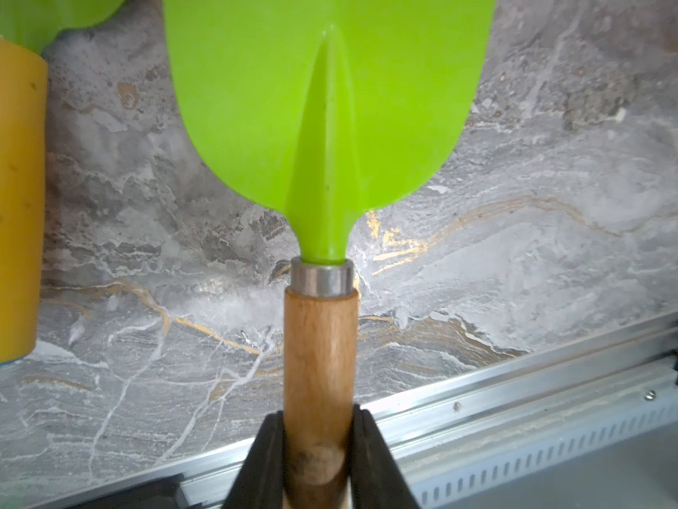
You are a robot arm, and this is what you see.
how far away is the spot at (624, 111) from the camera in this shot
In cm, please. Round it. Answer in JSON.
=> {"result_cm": 17}
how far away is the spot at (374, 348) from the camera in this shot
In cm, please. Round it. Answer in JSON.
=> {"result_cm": 17}
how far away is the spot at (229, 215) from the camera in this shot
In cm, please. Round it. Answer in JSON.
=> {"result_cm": 13}
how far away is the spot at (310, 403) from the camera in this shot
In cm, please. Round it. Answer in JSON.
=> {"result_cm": 8}
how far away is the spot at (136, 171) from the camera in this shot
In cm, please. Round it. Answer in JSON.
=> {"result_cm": 11}
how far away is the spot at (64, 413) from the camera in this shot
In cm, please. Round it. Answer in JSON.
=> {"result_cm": 13}
